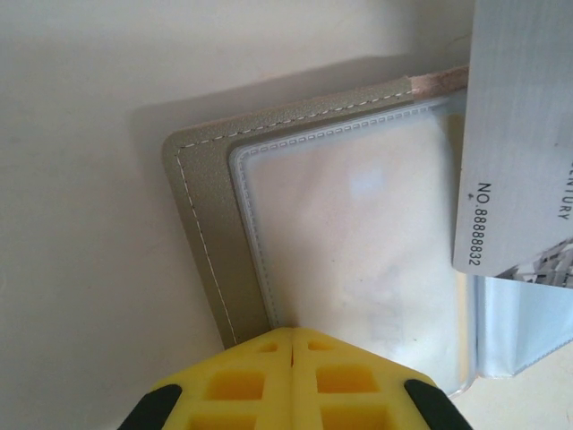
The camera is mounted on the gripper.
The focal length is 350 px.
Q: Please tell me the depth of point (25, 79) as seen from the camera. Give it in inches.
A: 2.7in
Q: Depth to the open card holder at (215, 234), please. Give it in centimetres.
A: 8.1cm
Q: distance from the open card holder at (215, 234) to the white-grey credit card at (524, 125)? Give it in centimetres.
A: 7.3cm
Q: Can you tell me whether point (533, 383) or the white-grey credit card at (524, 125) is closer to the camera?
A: the white-grey credit card at (524, 125)
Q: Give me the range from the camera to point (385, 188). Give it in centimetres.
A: 8.8cm
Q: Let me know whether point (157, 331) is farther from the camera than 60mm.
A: yes
